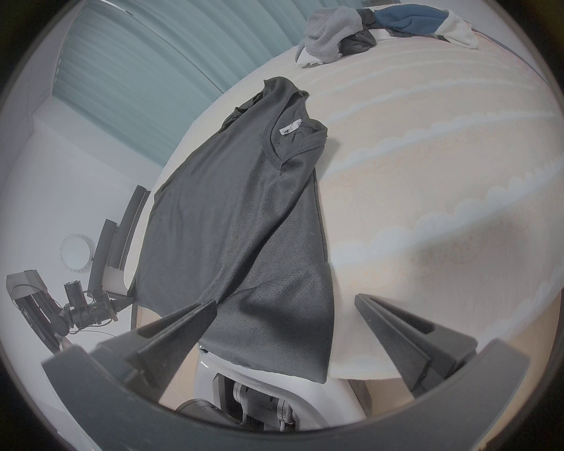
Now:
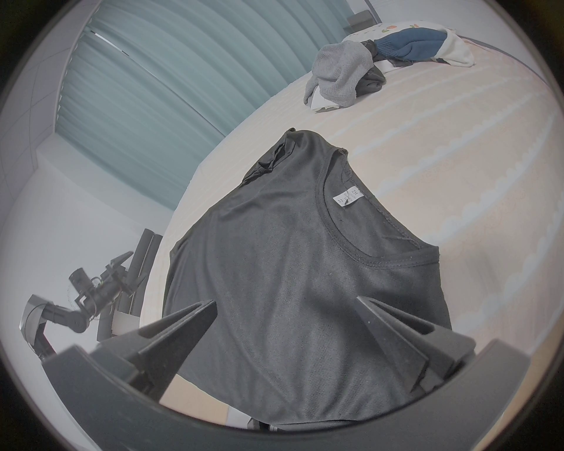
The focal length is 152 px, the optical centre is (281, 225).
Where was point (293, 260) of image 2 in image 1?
[238, 181]
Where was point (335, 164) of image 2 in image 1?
[293, 104]
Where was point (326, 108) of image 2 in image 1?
[311, 64]
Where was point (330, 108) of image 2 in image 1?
[315, 64]
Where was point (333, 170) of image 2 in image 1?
[289, 108]
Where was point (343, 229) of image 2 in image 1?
[281, 151]
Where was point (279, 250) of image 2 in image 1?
[230, 175]
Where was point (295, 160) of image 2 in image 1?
[265, 104]
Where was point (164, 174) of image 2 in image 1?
[159, 130]
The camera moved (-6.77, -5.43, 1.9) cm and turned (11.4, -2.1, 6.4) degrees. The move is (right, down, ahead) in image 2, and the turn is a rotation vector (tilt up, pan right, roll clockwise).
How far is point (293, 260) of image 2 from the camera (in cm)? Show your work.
Same point in image 1: (238, 181)
Lens distortion: small
Corrected for the turn = (238, 181) rotated by (-11.4, 2.1, -6.4) degrees = (242, 217)
Parallax in x = 242 - 293 = -51 px
Pixels from centre = 242 - 281 = -39 px
Depth = (focal length * move right - pixels from centre * move ahead) / parallax = (152 * (-6.77) - (-39) * 1.9) / (-51) = (-1029.04 - (-74.1)) / (-51) = -954.94 / (-51) = 18.7 cm
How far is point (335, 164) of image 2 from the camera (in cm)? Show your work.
Same point in image 1: (293, 104)
Lens distortion: too large to triangulate
Depth: about 20.3 cm
